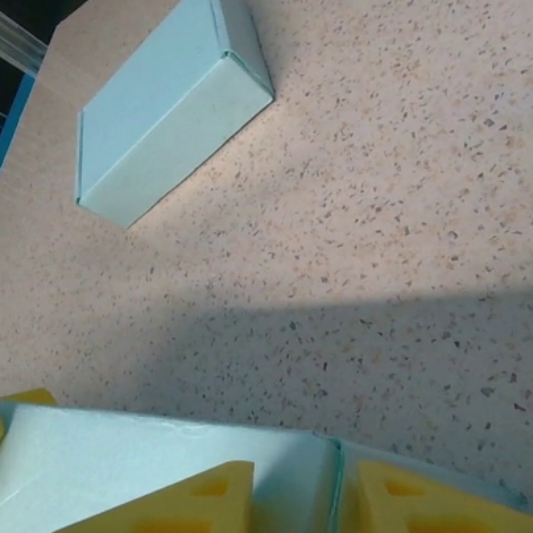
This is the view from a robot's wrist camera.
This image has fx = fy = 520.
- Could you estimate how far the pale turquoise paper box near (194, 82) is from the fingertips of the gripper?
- 10.7 inches.
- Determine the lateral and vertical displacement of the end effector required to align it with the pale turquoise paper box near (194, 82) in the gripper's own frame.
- 2.5 inches to the left, then 2.1 inches up.
